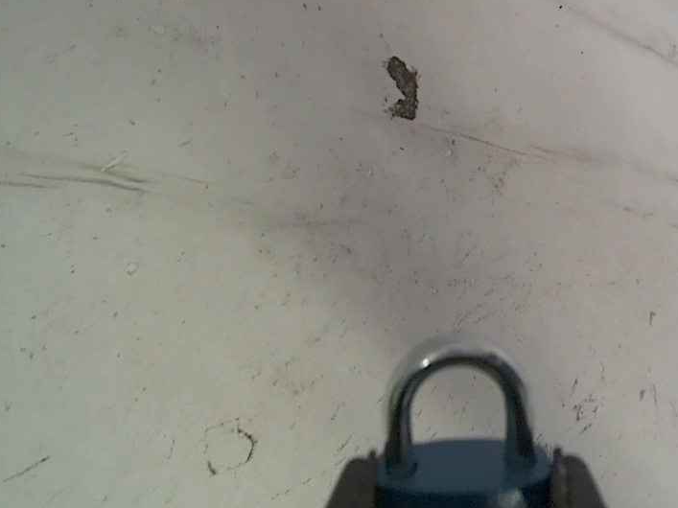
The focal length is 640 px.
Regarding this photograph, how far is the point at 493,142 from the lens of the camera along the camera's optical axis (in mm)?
365

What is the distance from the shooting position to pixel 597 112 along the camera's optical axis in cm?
42.1

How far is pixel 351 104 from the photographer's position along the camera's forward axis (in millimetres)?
307

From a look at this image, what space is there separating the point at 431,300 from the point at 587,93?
18.1cm

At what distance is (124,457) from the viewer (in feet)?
0.905

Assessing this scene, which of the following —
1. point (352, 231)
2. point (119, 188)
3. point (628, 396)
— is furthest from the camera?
point (628, 396)

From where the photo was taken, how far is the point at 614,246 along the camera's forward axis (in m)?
0.451

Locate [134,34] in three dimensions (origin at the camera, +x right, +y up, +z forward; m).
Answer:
(-0.074, 0.078, 0.251)

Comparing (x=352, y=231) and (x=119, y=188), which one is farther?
(x=352, y=231)

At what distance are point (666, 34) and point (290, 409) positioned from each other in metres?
0.385

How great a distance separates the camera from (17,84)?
23.4cm

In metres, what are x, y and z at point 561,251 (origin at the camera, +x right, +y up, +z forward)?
(0.147, 0.002, 0.413)

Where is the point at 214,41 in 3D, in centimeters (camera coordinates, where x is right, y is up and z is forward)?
(-4.9, 8.2, 26.7)

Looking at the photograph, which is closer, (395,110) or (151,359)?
(151,359)

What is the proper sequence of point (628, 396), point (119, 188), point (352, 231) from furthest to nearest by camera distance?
point (628, 396) > point (352, 231) > point (119, 188)

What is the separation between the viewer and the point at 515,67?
1.206 feet

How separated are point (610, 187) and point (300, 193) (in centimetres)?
25.3

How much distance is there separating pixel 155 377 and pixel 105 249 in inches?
1.99

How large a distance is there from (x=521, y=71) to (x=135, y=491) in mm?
273

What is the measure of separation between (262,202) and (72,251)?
0.072 meters

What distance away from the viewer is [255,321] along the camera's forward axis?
297 millimetres

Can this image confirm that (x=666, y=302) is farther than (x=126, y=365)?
Yes

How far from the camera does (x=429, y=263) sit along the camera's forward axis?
348mm
